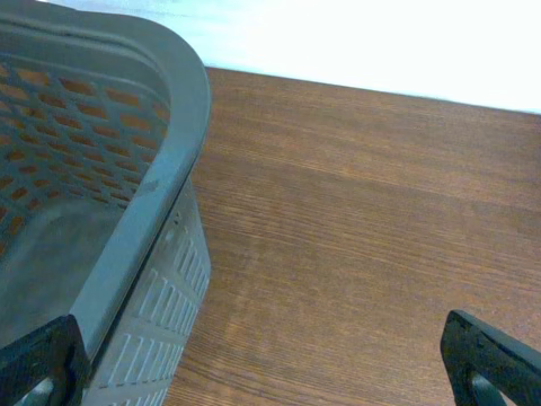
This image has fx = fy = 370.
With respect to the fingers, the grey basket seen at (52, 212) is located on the left.
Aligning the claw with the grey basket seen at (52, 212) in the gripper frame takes 263mm left and 135mm down.
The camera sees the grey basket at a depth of 451mm.
